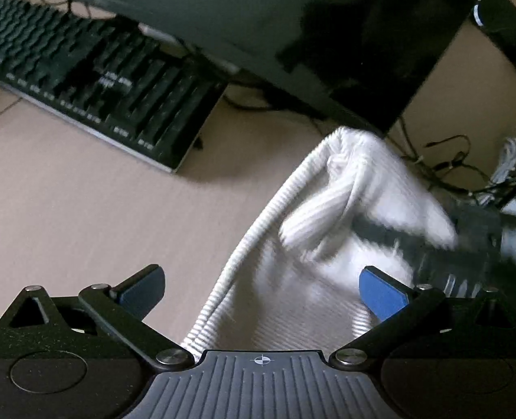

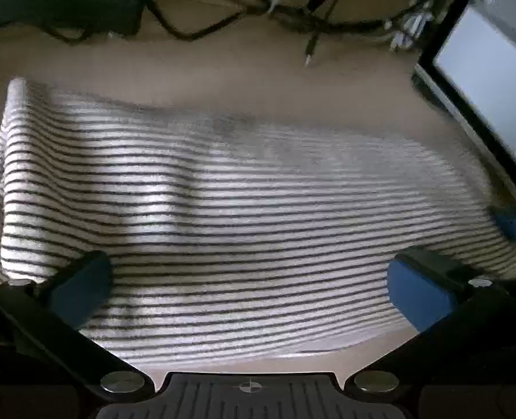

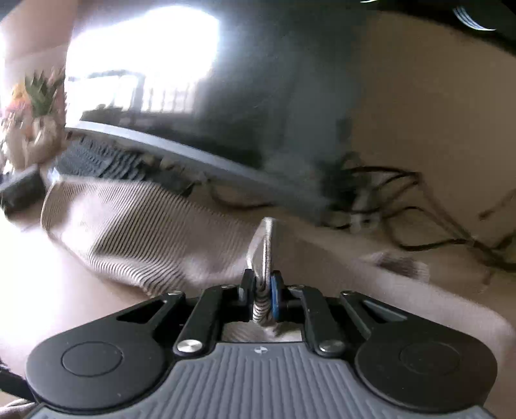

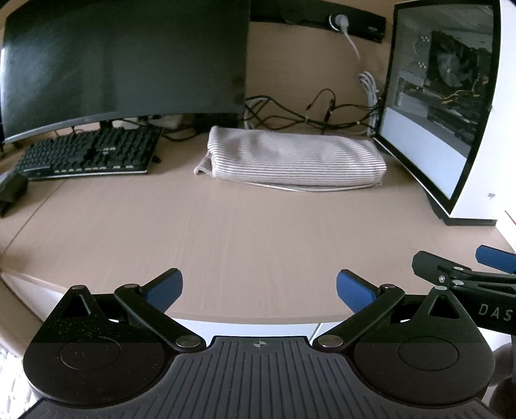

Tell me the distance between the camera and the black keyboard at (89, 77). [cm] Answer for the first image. 25.6 centimeters.
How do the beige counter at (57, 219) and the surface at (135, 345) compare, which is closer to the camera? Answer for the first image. The surface at (135, 345), it seems.
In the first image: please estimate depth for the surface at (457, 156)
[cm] 46.3 centimeters, roughly.
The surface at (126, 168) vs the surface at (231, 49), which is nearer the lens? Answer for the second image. The surface at (126, 168), by the look of it.
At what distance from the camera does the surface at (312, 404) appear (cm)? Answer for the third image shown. I'd say 3.6 centimeters.
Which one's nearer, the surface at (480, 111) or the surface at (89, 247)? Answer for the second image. Looks like the surface at (89, 247).
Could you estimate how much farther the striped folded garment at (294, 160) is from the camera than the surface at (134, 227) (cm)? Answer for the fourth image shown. Depth difference is 7.3 centimeters.
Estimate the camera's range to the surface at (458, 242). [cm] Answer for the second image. The depth is 21.3 centimeters.
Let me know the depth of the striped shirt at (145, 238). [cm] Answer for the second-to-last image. About 19.3 centimeters from the camera.
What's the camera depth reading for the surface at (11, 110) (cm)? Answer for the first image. It's roughly 22.8 centimeters from the lens.
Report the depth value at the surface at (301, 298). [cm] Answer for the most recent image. About 21.8 centimeters.
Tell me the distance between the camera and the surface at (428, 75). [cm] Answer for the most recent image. Close to 33.2 centimeters.
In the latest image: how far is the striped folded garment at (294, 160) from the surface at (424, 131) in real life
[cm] Roughly 29.3 centimeters.
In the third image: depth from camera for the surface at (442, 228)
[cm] Looks like 26.4 centimeters.
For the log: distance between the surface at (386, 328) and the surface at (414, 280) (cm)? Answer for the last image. Best guess: 23.1 centimeters.
